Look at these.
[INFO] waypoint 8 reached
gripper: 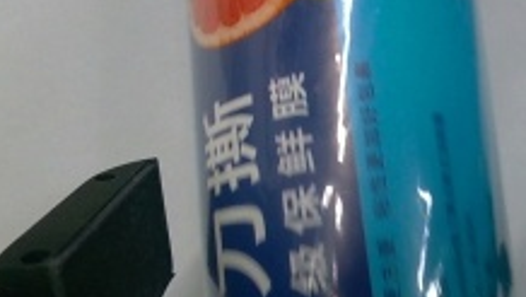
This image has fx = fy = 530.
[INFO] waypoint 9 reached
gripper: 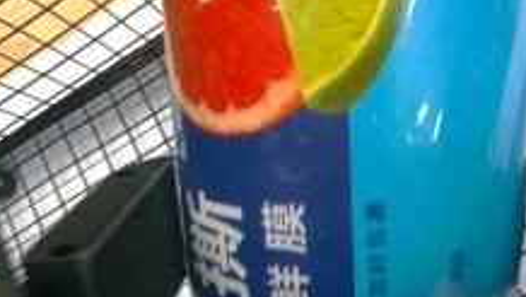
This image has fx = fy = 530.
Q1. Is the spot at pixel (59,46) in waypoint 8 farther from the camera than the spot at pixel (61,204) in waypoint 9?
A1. No

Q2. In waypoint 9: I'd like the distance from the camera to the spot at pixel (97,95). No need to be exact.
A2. 23 centimeters

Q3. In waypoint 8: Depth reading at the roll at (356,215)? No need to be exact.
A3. 8 centimeters

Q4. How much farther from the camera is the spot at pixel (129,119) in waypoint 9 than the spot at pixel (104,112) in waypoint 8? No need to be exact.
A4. 9 centimeters

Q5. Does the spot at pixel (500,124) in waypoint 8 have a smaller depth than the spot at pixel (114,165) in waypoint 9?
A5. Yes

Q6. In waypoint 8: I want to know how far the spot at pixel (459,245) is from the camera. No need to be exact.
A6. 8 centimeters

